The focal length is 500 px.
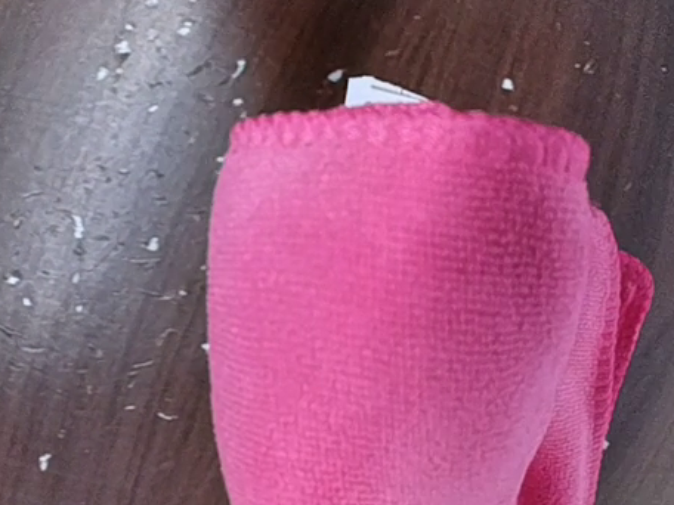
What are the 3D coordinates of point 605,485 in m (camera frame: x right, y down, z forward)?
(0.086, 0.072, 0.131)

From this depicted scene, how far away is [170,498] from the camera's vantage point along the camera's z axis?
0.397 ft

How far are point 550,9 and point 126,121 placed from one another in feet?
0.389

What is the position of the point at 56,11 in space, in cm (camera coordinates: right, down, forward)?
(-7.6, -6.8, 11.2)

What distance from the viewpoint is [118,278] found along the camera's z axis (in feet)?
0.385

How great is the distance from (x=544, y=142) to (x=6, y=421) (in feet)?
0.483

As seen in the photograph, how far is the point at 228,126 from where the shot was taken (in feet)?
0.387

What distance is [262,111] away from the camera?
11.8cm

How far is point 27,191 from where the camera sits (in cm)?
11.4

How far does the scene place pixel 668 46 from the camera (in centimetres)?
12.6

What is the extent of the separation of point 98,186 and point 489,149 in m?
0.098

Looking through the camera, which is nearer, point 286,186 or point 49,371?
point 286,186

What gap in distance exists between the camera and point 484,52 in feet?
0.399

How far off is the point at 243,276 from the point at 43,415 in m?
0.098

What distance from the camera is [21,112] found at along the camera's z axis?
113 millimetres

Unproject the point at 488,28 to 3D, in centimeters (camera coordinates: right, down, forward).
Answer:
(4.0, -6.0, 12.1)

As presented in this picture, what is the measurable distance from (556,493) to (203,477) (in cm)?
9.3

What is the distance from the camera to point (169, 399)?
0.393 feet

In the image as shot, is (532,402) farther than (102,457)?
No

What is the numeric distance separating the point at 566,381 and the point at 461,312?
0.068m

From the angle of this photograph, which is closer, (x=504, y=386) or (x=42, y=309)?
(x=504, y=386)
